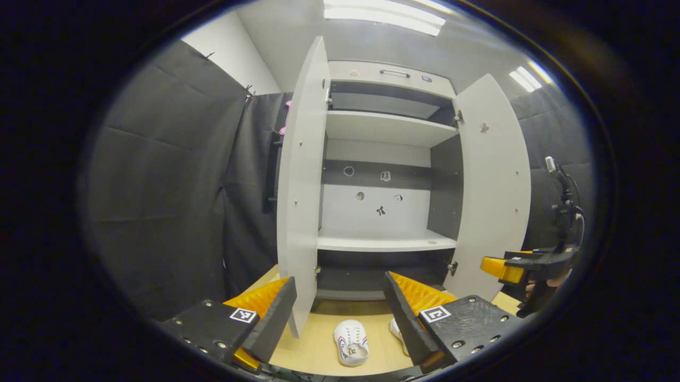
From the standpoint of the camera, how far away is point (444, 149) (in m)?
0.605

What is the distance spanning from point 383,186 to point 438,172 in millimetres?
265

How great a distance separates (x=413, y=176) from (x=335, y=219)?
427 mm

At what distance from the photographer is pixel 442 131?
0.522 meters

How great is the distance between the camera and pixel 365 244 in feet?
1.576

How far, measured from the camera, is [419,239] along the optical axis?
1.756 feet

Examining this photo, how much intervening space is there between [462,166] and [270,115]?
3.199ft

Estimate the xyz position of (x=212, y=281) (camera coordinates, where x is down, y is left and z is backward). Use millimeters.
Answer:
(575, 719, -615)

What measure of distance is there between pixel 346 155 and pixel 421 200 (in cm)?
42.8

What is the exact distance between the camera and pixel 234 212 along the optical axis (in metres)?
0.820

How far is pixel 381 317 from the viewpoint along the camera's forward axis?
0.431 meters

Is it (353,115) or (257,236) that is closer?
(353,115)

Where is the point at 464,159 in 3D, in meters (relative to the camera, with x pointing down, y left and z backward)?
(-0.130, -0.435, -0.465)

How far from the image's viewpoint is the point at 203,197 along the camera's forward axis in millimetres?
672

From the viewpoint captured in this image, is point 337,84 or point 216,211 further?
point 216,211

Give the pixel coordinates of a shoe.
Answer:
(350, 343)

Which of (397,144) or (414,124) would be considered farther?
(397,144)

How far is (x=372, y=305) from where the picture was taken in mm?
517
